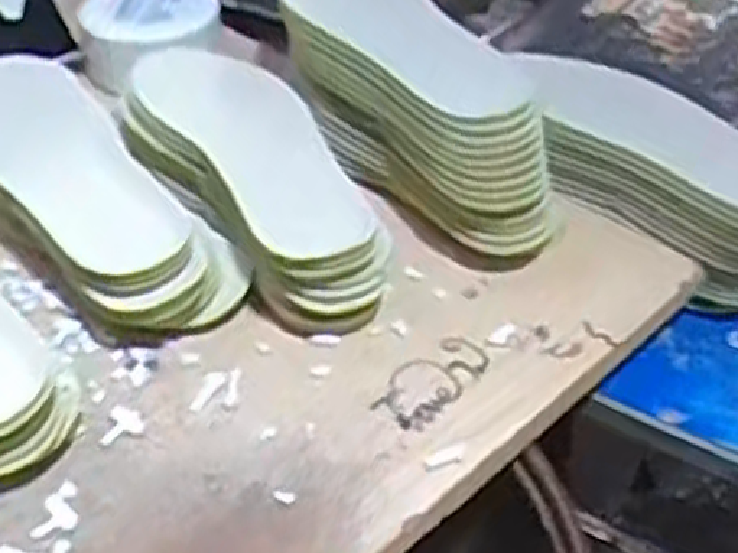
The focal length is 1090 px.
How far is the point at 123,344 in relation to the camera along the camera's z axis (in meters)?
0.609

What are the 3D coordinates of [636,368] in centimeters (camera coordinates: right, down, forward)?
(16.5, 5.7, 67.1)

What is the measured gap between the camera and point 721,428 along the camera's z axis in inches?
24.31

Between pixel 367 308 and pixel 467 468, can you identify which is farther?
pixel 367 308

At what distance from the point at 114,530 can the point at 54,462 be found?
2.08 inches

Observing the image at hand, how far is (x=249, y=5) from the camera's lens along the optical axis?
1062 mm

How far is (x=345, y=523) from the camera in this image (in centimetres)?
51.9

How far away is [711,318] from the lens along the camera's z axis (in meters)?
0.707

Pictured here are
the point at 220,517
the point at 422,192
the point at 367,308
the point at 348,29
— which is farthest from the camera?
the point at 348,29

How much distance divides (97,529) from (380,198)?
0.310 metres

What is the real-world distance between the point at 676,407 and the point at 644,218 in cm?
14.9

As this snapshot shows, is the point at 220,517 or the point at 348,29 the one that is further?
the point at 348,29

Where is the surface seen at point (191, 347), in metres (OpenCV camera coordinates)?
(-0.098, 0.039, 0.602)

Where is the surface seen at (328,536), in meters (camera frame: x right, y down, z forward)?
(-0.019, 0.123, 0.513)

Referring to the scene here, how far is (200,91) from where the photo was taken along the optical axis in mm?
746

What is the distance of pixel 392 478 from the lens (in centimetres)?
53.8

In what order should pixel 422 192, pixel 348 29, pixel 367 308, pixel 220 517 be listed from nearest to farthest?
pixel 220 517
pixel 367 308
pixel 422 192
pixel 348 29

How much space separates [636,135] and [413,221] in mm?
261

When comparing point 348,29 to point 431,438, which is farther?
point 348,29

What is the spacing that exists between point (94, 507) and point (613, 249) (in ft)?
1.203

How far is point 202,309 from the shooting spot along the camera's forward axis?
601 millimetres

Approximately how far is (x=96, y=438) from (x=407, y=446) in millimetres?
159

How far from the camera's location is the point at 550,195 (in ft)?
2.347
